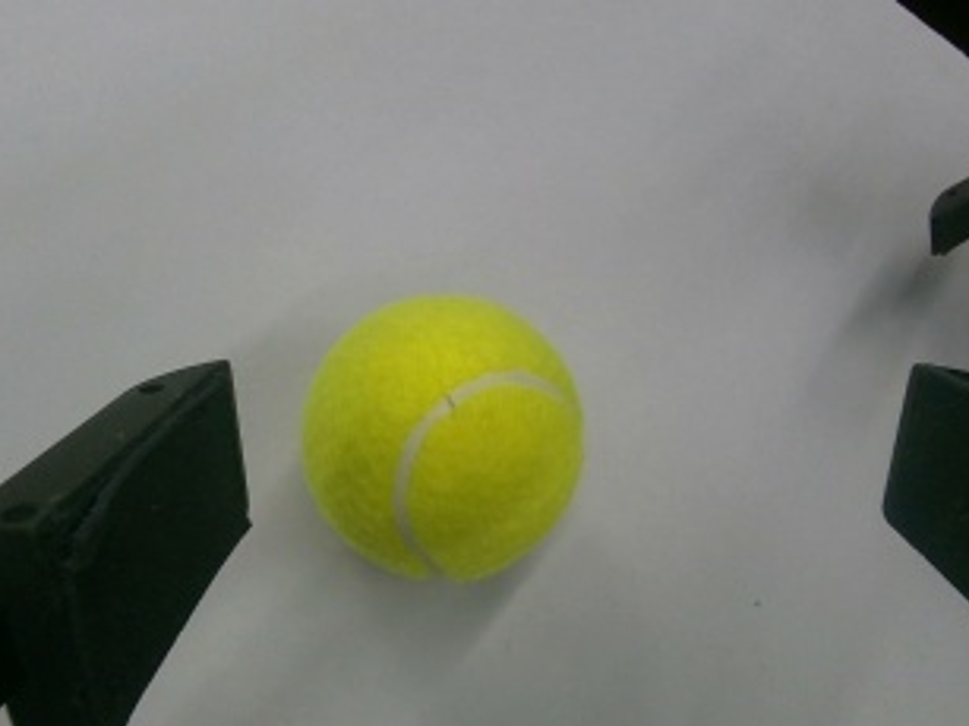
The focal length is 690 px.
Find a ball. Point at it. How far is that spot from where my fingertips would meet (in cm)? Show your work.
Where the fingertips would meet: at (553, 391), depth ~ 11.2 cm
Ball: at (446, 437), depth ~ 13.3 cm
Ahead = object depth - fingertip depth = 13.3 - 11.2 = 2.1 cm
Right of the fingertips ~ -1.9 cm
Down from the fingertips ~ 0.9 cm
Distance = sqrt(ahead**2 + right**2 + down**2) = sqrt(2.1**2 + (-1.9)**2 + 0.9**2) = 3.0 cm
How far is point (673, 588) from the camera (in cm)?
20.3
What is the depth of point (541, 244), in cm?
24.1
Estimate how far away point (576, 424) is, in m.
0.153
